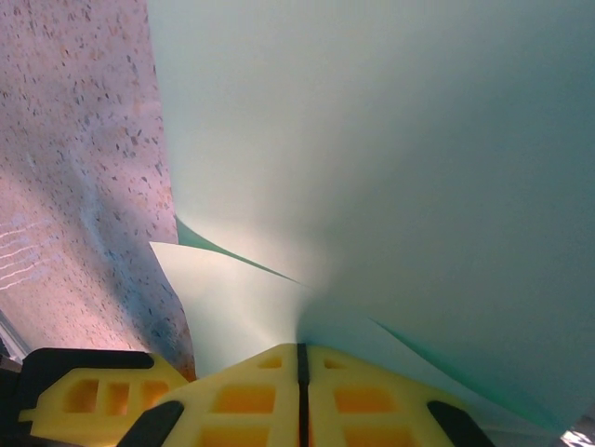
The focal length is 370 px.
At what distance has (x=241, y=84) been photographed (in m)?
0.072

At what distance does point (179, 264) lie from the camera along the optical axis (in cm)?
11.5

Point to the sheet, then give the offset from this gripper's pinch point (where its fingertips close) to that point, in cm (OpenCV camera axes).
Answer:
[390,140], offset (1.3, -4.8, -3.6)

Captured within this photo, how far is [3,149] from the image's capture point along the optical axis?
0.201 metres

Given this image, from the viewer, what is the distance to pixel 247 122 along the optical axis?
2.94 inches

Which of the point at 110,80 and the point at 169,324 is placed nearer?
the point at 110,80

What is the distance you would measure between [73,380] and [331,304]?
3.76 inches

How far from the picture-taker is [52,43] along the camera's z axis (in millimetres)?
117

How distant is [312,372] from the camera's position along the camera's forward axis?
7.3 cm

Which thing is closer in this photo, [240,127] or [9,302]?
[240,127]

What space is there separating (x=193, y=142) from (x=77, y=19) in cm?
5.6

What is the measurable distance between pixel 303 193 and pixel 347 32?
0.029 metres

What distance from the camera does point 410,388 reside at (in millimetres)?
66

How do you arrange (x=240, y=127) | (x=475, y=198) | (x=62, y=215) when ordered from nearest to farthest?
(x=475, y=198) → (x=240, y=127) → (x=62, y=215)

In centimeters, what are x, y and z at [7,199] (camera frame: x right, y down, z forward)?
(-19.2, -1.8, 23.7)

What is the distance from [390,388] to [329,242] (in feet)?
0.097

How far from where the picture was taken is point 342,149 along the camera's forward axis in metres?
0.063

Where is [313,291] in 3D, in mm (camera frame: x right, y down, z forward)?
(3, 14, 81)
